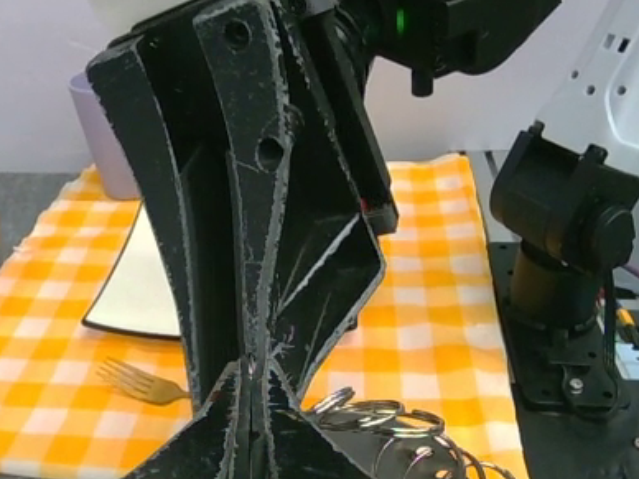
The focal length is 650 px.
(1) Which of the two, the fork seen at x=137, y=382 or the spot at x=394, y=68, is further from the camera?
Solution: the spot at x=394, y=68
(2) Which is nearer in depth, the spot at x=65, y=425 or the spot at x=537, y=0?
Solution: the spot at x=537, y=0
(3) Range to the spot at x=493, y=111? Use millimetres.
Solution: 762 mm
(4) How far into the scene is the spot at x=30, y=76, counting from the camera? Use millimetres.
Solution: 751 mm
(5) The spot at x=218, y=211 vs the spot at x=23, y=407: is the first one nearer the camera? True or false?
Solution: true
